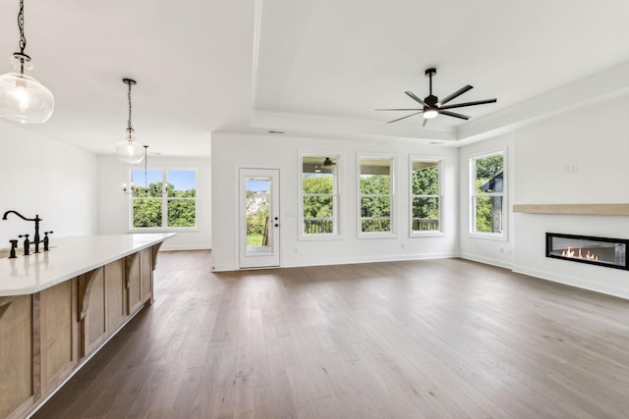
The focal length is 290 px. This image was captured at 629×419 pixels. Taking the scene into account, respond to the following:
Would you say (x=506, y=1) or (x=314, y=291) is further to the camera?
(x=314, y=291)

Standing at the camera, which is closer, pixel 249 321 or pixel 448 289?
pixel 249 321

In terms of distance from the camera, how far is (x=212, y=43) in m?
2.66

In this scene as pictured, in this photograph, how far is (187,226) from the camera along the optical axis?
884 centimetres

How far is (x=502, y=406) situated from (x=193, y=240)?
850 cm

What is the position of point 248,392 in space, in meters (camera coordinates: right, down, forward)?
(-0.46, 1.25, 2.00)

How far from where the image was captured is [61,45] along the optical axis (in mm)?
2652

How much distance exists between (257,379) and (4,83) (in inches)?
100

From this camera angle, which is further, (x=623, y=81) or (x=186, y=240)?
(x=186, y=240)

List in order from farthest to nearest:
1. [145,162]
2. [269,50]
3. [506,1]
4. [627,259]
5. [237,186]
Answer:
[145,162], [237,186], [627,259], [269,50], [506,1]

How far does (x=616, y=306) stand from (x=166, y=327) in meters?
5.36

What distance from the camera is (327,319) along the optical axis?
325 centimetres

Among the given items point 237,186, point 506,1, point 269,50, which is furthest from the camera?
point 237,186

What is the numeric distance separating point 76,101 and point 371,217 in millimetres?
5628

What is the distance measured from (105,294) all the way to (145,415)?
1.36 m

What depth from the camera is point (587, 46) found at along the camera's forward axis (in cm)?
328

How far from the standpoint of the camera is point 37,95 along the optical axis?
1.93 meters

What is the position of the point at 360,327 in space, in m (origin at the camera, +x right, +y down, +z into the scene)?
(0.48, 1.23, 3.04)

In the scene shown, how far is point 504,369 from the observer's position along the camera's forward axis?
88.3 inches

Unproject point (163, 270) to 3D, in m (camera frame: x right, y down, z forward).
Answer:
(-3.07, 1.24, 5.93)

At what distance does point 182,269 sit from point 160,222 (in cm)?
335

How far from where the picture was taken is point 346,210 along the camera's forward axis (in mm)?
6438

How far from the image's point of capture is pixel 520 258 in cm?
546
